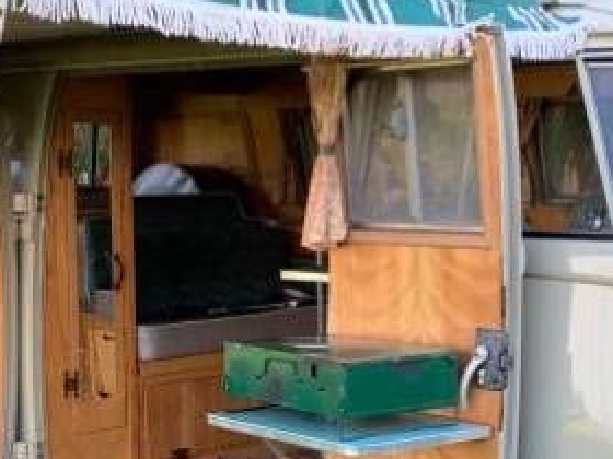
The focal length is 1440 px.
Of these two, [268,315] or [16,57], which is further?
[268,315]

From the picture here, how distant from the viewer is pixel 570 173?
4018mm

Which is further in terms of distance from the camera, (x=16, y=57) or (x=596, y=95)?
(x=16, y=57)

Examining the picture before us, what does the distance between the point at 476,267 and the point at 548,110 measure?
0.54m

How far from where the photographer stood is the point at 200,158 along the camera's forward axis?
7.14 meters

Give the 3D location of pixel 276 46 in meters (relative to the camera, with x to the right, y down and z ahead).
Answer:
(-0.07, -0.46, 3.66)

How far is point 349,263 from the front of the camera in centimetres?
429

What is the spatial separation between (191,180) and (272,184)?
0.40 meters

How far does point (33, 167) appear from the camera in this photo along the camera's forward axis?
17.6 ft

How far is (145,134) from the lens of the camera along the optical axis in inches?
279

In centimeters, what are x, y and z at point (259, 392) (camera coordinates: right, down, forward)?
(-13, 46, 406)

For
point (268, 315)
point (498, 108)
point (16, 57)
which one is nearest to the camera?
point (498, 108)

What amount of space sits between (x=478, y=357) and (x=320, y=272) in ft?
7.14

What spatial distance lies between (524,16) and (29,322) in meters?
2.39

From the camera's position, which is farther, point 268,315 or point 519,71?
point 268,315

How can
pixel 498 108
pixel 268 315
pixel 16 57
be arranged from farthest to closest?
pixel 268 315, pixel 16 57, pixel 498 108

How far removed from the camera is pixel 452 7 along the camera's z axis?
12.5 feet

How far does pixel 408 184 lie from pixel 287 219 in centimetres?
289

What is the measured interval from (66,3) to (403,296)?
1344mm

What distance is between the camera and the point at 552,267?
12.9 ft

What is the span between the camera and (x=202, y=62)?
189 inches

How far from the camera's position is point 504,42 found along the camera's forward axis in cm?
375

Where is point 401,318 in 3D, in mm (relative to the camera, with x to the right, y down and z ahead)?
(273, 254, 4109)
